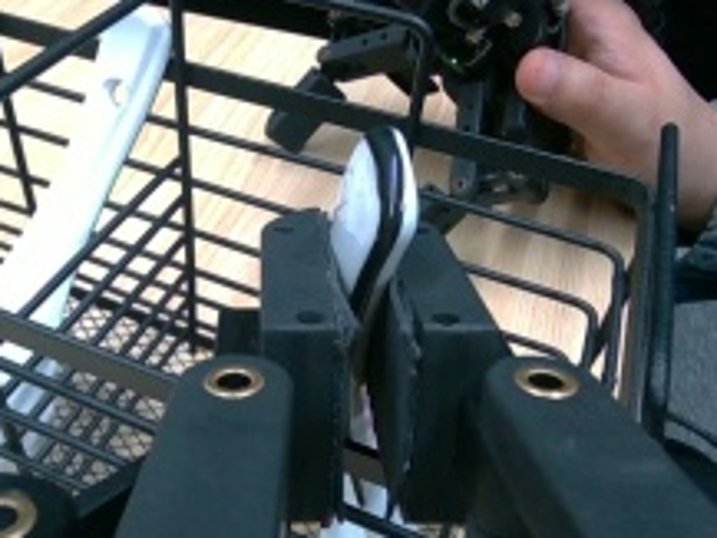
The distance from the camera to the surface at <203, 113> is 15 in.
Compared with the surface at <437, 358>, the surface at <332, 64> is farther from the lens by 10 in.
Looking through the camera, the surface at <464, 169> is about 11 in away.
